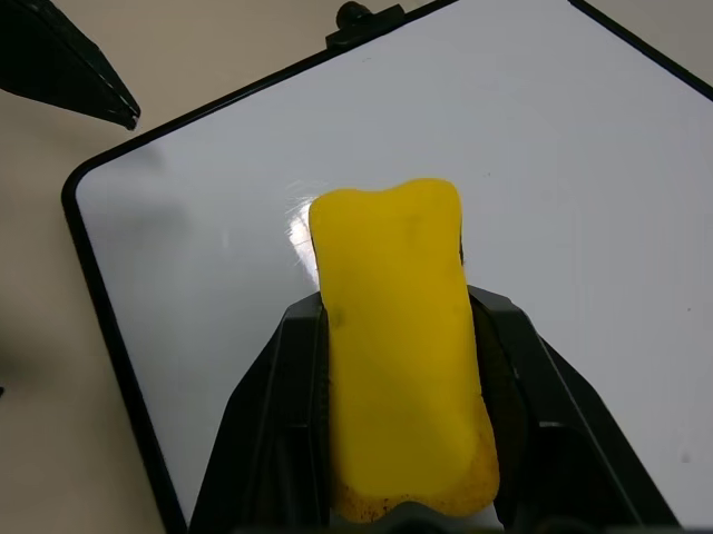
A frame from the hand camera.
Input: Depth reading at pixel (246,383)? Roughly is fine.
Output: roughly 68 millimeters
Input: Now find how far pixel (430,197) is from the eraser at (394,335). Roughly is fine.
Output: roughly 32 millimeters
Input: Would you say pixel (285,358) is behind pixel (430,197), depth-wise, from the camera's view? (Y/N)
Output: N
